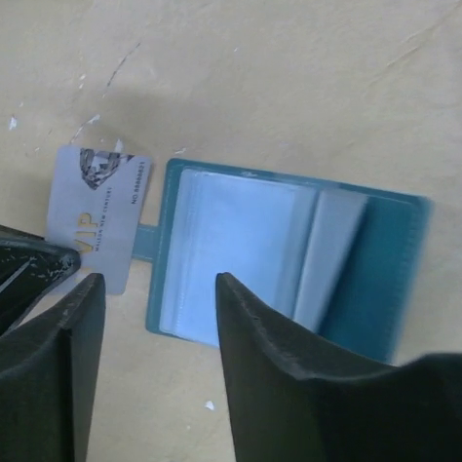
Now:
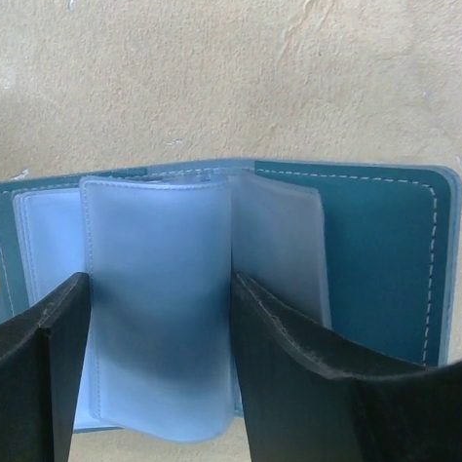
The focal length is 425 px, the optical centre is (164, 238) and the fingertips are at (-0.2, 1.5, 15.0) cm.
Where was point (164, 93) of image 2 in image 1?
[282, 112]
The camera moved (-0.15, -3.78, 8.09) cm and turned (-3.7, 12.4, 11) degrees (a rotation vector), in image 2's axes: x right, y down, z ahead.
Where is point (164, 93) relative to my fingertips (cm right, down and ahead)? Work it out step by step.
Match in image 1: (282, 112)
Lens distortion: small
With the camera's turn undone = (282, 112) rotated by (3.7, -12.4, -11) degrees = (161, 74)
Parallax in y = 74 - 93 = -19 px
Pixels from centre = 74 - 238 = -164 px
Depth = (focal length * move down - pixels from centre * move ahead) / parallax = (425 * (-3.78) - (-164) * 8.09) / (-19) = (-1606.5 - (-1326.76)) / (-19) = -279.74 / (-19) = 14.7 cm
Right of the camera = (x - centre x) * depth / focal length = (164 - 164) * 14.7 / 425 = 0.0 cm
Down from the camera = (y - centre y) * depth / focal length = (93 - 238) * 14.7 / 425 = -5.0 cm
Offset = (right, down, depth) - fingertips = (0.0, -5.0, 14.7) - (-0.2, 1.5, 15.0) = (0.2, -6.5, -0.3) cm
Is that point where the fingertips would close? no
